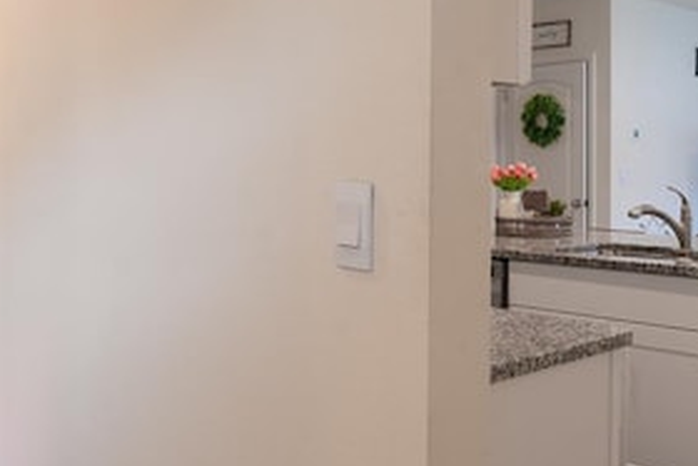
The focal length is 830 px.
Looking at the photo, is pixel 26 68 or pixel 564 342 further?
pixel 26 68

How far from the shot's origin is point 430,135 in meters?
1.03

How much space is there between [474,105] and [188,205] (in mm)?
610

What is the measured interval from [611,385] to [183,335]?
2.68ft

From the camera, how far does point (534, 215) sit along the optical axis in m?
3.75

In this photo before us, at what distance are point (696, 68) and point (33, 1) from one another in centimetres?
639

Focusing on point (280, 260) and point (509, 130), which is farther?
point (509, 130)

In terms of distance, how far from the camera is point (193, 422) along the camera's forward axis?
1.48m

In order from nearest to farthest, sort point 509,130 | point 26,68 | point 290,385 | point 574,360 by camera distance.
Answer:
point 290,385, point 574,360, point 26,68, point 509,130

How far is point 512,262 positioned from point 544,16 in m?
3.92

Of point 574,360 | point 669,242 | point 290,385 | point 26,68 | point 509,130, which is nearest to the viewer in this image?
point 290,385

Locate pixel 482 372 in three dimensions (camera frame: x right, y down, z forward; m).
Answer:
(0.18, 0.18, 1.13)

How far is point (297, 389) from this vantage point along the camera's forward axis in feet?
4.11

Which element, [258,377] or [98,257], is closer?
[258,377]

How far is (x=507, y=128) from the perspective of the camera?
6879 mm

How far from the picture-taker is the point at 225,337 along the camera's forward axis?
139cm

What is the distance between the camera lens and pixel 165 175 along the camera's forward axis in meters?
1.53

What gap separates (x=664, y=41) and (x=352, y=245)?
6.32 m

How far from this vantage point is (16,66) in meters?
2.07

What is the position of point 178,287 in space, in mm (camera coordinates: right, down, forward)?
(-300, 92, 1506)

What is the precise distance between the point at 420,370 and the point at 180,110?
69 centimetres

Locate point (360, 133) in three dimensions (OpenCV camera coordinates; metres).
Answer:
(0.02, -0.14, 1.12)

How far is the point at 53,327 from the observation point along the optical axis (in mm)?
1935
